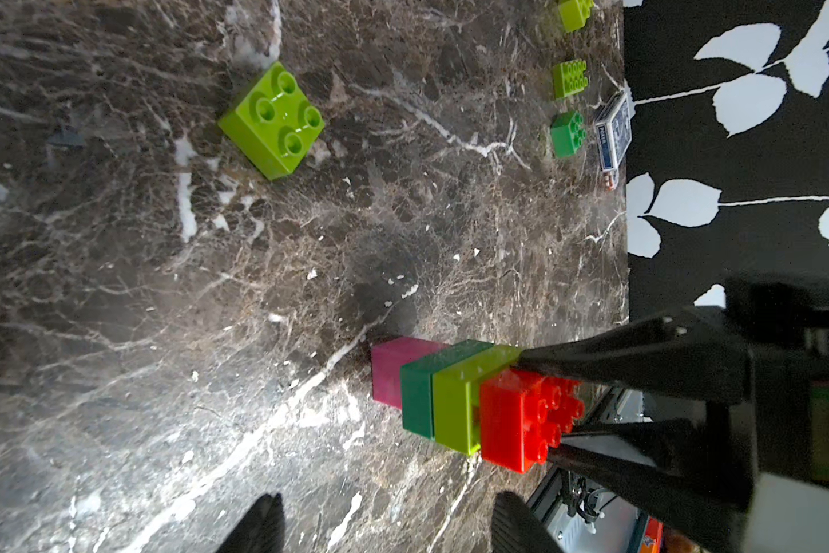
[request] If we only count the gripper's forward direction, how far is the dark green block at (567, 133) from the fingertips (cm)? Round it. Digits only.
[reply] 36
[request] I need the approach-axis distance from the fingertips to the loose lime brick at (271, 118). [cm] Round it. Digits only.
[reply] 11
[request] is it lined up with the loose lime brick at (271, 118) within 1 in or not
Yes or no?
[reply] no
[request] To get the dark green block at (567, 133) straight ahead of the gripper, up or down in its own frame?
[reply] up
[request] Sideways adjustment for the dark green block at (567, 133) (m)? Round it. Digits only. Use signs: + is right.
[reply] 0.19
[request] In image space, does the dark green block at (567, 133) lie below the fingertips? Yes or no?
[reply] no
